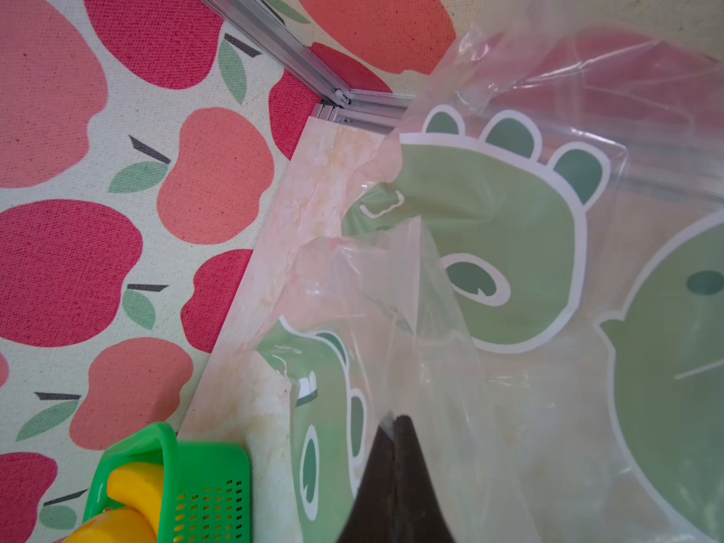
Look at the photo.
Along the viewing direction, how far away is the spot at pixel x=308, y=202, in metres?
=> ~0.412 m
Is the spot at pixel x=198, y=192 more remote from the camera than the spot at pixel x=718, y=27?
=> Yes
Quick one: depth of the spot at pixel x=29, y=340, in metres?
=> ~0.421 m
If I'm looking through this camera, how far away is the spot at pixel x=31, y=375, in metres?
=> ~0.435 m
